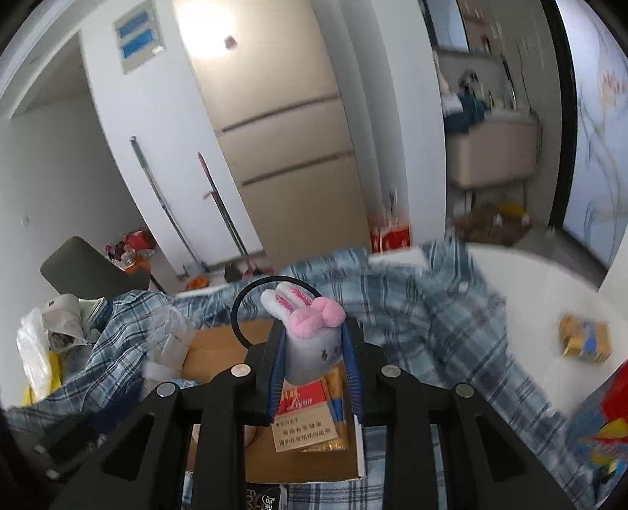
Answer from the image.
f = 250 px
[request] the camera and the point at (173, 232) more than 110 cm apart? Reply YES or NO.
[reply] YES
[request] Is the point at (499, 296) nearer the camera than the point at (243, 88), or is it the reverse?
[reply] The point at (499, 296)
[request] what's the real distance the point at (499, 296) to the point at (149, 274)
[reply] 160 cm
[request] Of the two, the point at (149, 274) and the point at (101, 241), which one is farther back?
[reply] The point at (101, 241)
